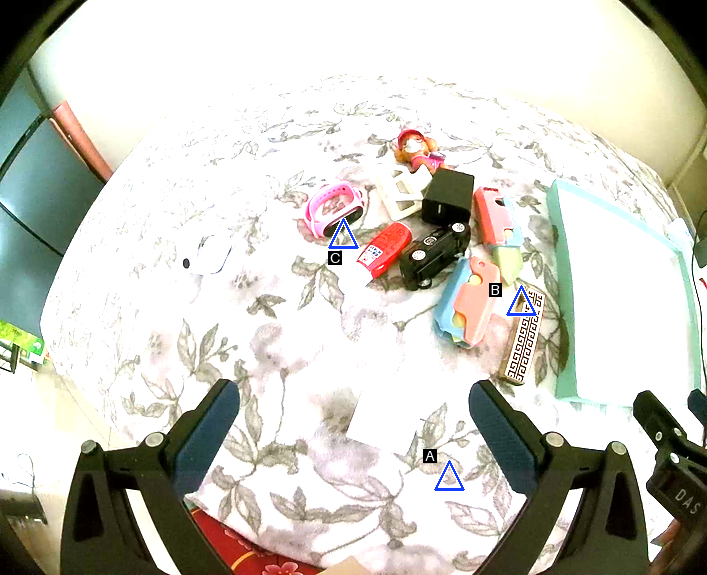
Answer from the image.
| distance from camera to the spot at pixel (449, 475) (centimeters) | 16 |
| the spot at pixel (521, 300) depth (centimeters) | 20 |
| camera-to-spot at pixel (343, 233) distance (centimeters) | 25 |
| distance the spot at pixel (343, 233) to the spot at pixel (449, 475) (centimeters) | 22 |
